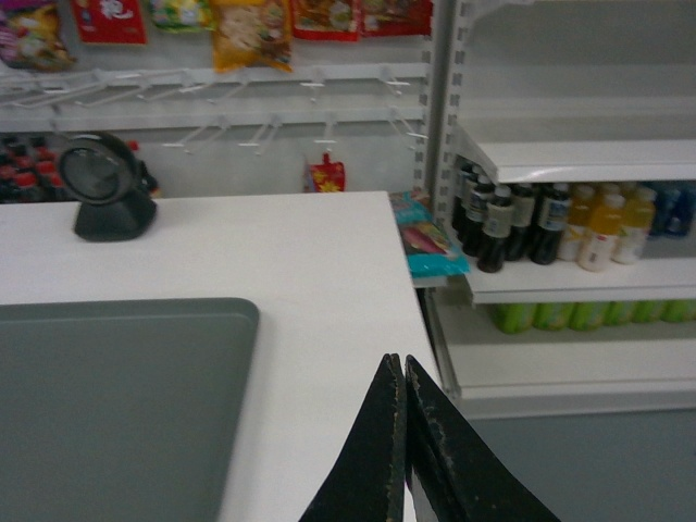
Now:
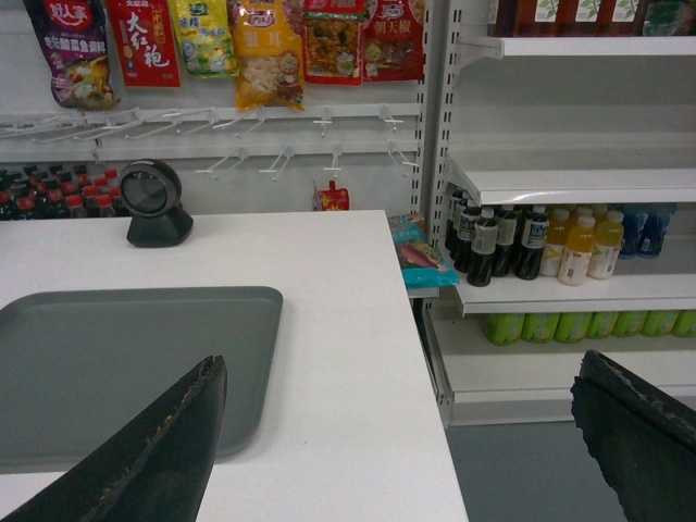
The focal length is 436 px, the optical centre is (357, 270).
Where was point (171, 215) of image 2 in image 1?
[127, 202]
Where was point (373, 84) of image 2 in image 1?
[372, 40]
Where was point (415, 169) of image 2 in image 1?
[421, 140]
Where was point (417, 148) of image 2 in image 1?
[421, 115]
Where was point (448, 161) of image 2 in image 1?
[457, 131]
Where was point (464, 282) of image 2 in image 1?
[474, 268]
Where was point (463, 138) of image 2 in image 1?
[476, 104]
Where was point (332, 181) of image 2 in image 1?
[326, 154]
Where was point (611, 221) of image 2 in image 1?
[641, 199]
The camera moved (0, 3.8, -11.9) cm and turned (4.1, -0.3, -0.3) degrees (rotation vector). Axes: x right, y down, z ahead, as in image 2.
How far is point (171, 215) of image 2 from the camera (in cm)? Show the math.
Same point in image 1: (127, 202)
Lens distortion: small
Corrected for the turn = (127, 202) rotated by (-4.1, 0.3, 0.3) degrees = (132, 233)
Shift in x = 132 - 171 = -39 px
Pixels from centre = 132 - 357 = -225 px
Depth = (focal length * move right - pixels from centre * move ahead) / shift = (436 * 0 - (-225) * (-11.9)) / (-39) = (0 - 2677.5) / (-39) = -2677.5 / (-39) = 68.7 cm
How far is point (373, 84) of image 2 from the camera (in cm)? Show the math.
Same point in image 1: (372, 40)
Lens distortion: small
Corrected for the turn = (372, 40) rotated by (-4.1, 0.3, 0.3) degrees = (375, 79)
Shift in y = 79 - 84 = -5 px, too small to triangulate
Depth ≈ 111.3 cm
